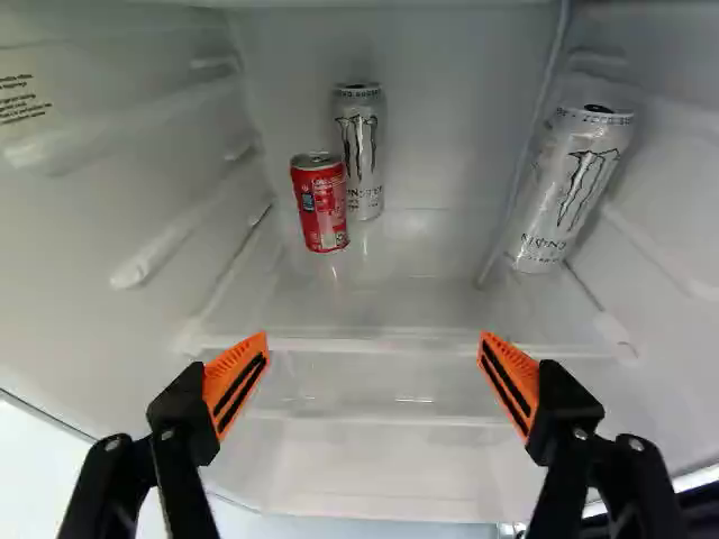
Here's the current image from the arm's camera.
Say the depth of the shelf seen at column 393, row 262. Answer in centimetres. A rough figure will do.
I'd say 50 centimetres.
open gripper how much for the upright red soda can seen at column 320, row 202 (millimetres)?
Looks like 51 millimetres.
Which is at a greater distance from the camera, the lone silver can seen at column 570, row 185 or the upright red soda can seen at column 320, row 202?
Farther: the upright red soda can
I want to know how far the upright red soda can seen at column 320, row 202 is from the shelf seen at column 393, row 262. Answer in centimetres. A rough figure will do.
roughly 24 centimetres
